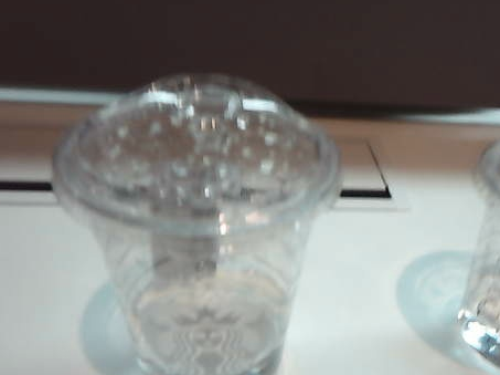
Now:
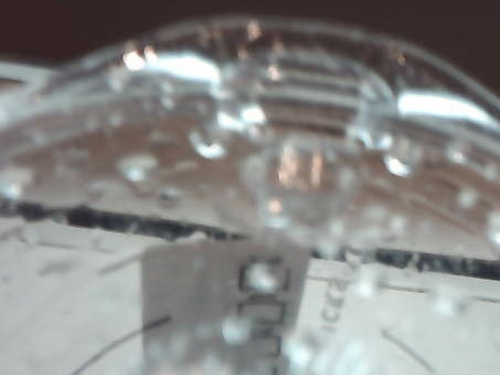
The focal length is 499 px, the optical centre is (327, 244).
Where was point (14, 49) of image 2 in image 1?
out of view
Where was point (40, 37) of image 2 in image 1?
[1, 63]
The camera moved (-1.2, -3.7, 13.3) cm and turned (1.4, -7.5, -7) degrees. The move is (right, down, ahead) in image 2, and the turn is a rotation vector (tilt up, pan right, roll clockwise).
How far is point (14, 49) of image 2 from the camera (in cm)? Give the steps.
In image 1: out of view, so can't triangulate
Depth ≈ 32.9 cm
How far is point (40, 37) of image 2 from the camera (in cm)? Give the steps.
In image 1: (1, 63)
Lens distortion: small
With the camera's turn undone = (1, 63) rotated by (-1.4, 7.5, 7) degrees = (111, 57)
Shift in x = 111 - 40 = 71 px
Pixels from centre = 111 - 327 = -216 px
Depth = (focal length × move right - pixels from centre × move ahead) / shift = (499 × (-1.2) - (-216) × 13.3) / 71 = (-598.8 - (-2872.8)) / 71 = 2274 / 71 = 32.0 cm
